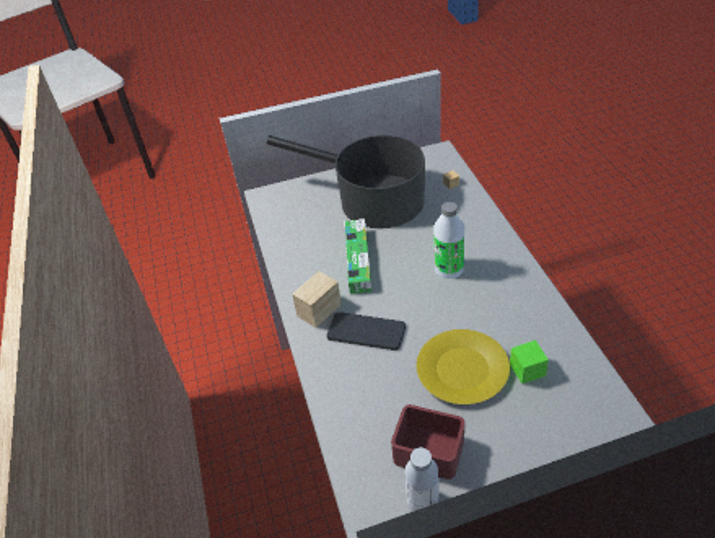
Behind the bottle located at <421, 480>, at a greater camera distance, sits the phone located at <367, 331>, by 0.33 m.
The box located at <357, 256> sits 1.43 m from the camera.
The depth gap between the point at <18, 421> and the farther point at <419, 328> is 0.54 m.
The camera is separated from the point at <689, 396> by 1.97 m.
